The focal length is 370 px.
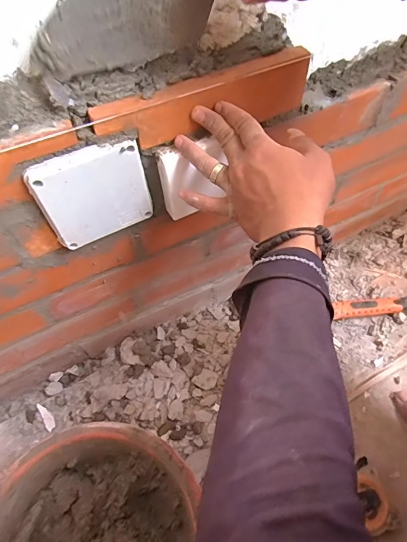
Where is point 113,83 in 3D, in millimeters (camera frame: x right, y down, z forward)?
(-80, -166, 326)

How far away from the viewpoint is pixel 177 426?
555 millimetres

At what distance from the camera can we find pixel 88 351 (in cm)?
59.9

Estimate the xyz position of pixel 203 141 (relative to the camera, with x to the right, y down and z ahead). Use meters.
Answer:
(0.000, -0.132, 0.373)

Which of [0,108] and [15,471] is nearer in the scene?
[0,108]

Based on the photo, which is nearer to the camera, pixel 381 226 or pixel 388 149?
pixel 388 149

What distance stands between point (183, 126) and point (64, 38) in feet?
0.407

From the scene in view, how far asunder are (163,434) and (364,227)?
0.589 meters

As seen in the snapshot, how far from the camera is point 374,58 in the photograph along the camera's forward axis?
458 mm

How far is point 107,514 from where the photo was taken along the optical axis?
1.356 ft

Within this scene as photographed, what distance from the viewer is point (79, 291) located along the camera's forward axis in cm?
47.9

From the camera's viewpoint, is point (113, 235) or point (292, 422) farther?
point (113, 235)

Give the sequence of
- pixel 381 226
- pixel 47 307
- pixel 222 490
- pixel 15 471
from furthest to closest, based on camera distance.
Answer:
pixel 381 226, pixel 47 307, pixel 15 471, pixel 222 490

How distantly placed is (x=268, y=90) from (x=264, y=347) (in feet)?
0.911

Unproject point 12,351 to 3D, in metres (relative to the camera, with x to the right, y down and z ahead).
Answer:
(-0.265, 0.111, 0.515)

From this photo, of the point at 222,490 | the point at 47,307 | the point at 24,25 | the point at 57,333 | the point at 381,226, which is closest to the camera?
the point at 222,490

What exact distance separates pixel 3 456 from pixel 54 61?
1.756ft

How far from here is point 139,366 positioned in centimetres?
59.7

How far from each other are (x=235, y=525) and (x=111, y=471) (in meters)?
0.310

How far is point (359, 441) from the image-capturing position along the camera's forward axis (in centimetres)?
53.0

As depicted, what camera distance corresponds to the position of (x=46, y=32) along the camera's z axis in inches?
10.67

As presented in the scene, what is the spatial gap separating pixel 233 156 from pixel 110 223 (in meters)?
0.154

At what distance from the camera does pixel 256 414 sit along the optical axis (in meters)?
0.208
